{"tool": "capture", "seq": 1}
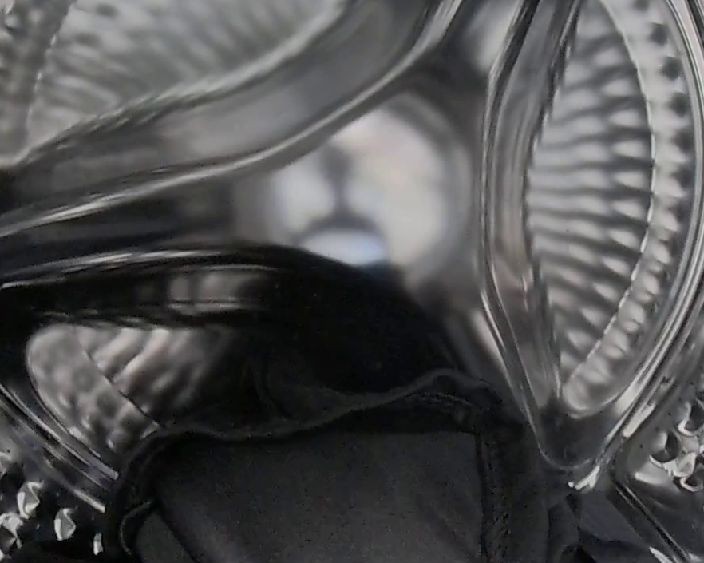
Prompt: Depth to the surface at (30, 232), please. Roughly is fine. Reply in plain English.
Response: I'd estimate 18cm.

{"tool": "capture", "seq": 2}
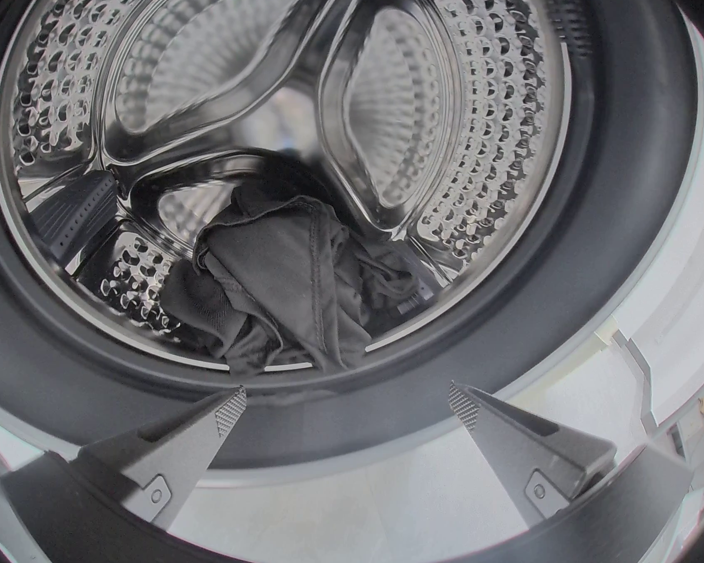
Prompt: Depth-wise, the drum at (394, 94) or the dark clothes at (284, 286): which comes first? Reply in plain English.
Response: The dark clothes is closer.

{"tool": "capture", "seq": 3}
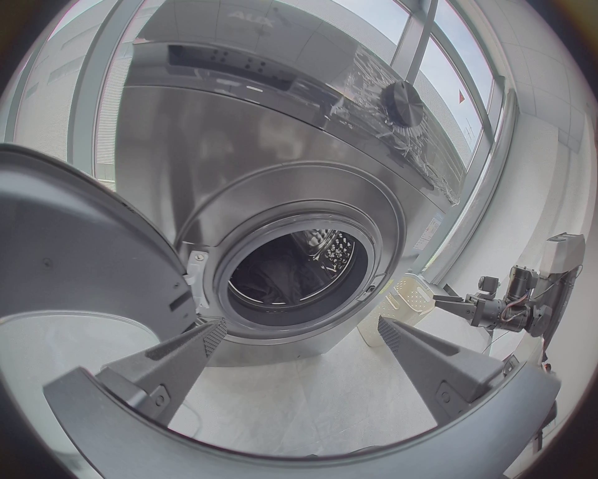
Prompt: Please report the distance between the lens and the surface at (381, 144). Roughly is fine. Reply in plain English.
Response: 16cm or so.

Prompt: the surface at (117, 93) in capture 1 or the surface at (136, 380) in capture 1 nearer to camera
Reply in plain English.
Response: The surface at (117, 93) in capture 1 is in front.

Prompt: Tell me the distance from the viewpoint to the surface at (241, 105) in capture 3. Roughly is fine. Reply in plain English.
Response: Roughly 11cm from the viewpoint.

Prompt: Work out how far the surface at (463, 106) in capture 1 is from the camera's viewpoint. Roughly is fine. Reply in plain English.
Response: I'd estimate 16cm.

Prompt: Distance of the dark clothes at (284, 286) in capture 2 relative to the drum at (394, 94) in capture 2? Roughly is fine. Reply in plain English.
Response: The distance is about 29cm.

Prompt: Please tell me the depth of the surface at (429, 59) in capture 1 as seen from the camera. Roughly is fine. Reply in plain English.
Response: It's 16cm away.

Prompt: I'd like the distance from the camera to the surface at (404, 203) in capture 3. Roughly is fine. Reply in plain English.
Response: Estimated at 23cm.

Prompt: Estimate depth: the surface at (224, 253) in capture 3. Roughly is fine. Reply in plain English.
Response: Its depth is about 20cm.

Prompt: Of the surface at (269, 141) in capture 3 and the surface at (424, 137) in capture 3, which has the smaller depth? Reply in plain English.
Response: Closer: the surface at (269, 141) in capture 3

